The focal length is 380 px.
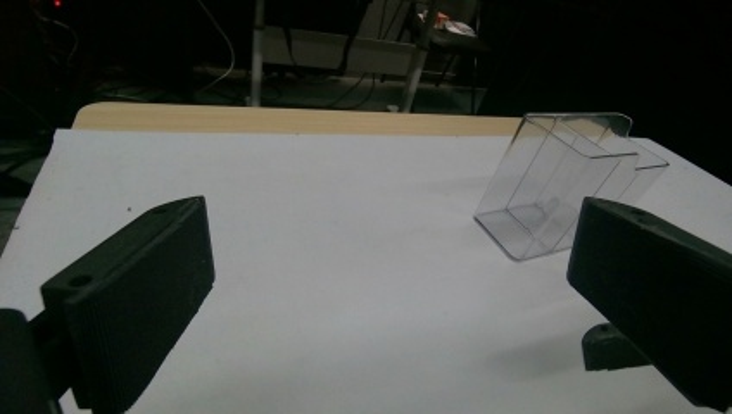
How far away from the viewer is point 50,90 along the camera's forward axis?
1.13 metres

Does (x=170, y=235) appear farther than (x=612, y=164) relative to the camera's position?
No

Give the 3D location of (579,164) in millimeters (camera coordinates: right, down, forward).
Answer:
(141, -28, 246)

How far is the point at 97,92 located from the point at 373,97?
131.7cm

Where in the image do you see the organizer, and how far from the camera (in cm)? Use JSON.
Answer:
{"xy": [553, 185], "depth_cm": 26.5}

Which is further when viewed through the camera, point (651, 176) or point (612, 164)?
point (651, 176)

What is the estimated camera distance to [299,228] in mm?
279

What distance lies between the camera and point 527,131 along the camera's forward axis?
0.903 feet

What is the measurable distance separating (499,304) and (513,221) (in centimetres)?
7.1

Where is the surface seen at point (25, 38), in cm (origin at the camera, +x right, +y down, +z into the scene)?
(-93.3, -46.1, 102.0)

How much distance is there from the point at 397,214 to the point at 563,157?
0.13 m

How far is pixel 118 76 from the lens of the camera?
1627 mm

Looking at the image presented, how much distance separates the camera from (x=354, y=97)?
2.10 meters

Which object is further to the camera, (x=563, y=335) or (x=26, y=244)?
(x=563, y=335)

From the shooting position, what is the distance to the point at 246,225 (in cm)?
27.0

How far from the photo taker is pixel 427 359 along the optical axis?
218 mm

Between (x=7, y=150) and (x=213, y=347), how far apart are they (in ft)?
4.75

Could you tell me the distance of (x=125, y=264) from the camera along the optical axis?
6.2 centimetres
